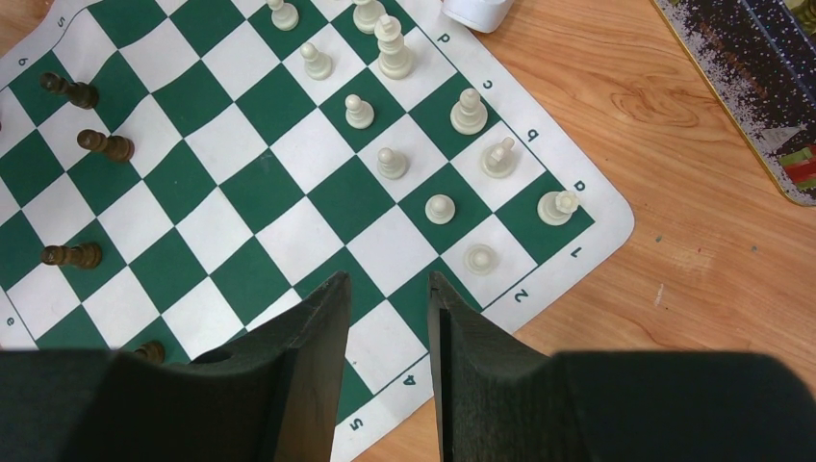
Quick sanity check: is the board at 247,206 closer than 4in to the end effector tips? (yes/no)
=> no
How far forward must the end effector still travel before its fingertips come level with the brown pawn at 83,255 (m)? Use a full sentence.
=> The forward offset of the brown pawn at 83,255 from the gripper's fingertips along the gripper's pointing direction is 0.06m.
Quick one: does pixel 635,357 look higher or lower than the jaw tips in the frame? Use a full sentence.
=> In the frame, pixel 635,357 appears lower than the jaw tips.
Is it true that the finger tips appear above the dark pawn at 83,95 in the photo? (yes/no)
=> No.
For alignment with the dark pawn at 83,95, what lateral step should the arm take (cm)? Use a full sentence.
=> Lining my fingers up with the dark pawn at 83,95 takes a sideways move of 19cm to the left.
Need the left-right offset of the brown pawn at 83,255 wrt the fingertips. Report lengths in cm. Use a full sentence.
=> Lining my fingers up with the brown pawn at 83,255 takes a sideways move of 18cm to the left.
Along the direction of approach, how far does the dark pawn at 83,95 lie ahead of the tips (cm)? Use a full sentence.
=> Projected onto the approach axis, the distance from the fingertips to the dark pawn at 83,95 comes to 14cm.
